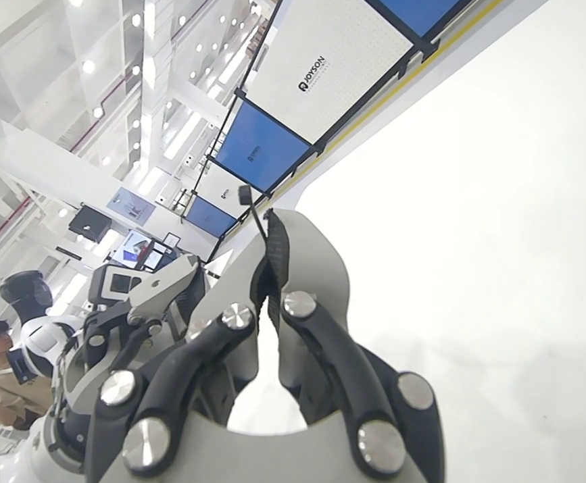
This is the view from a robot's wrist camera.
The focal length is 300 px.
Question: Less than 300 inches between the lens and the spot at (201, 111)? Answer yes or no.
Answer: Yes.

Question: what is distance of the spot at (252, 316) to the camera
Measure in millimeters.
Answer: Looks like 89 millimeters.

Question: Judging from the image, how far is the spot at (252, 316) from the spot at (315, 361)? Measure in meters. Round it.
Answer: About 0.02 meters apart.

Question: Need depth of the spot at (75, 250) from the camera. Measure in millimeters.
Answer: About 4619 millimeters.

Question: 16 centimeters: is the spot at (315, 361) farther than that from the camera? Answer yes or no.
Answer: No.

